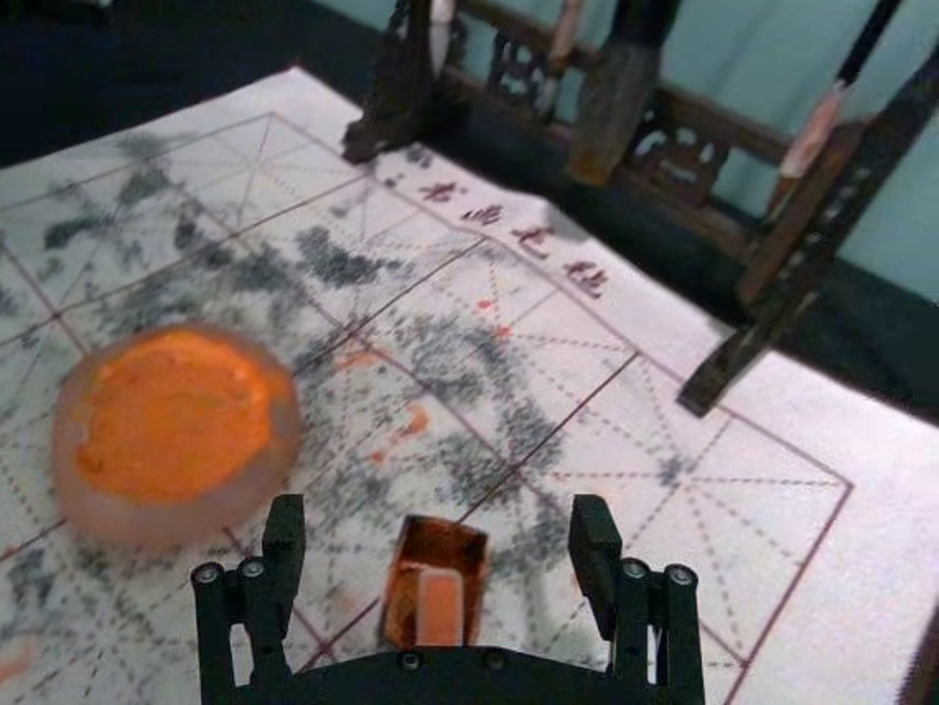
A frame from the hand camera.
The breadth of the dish is about 90 millimeters.
From where the picture was taken, the mat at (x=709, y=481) is about 262 millimeters away.
